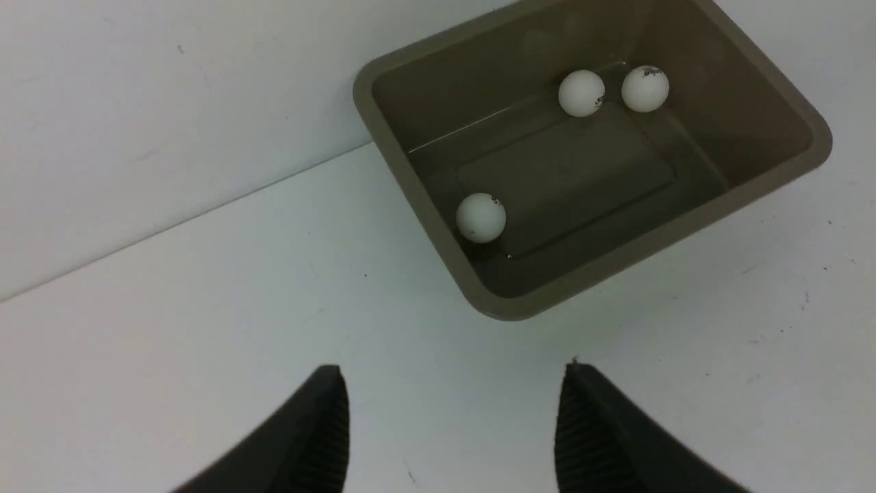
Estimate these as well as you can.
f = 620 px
What depth does the camera see the ball at [582, 87] at? Round it. Reply in plain English.
=> The z-distance from the camera to the ball at [582, 87] is 52 centimetres.
How wide should I open the fingers to get around the ball at [582, 87]? Round it. Reply in plain English.
=> To grasp the ball at [582, 87], the gripper must open about 4 centimetres.
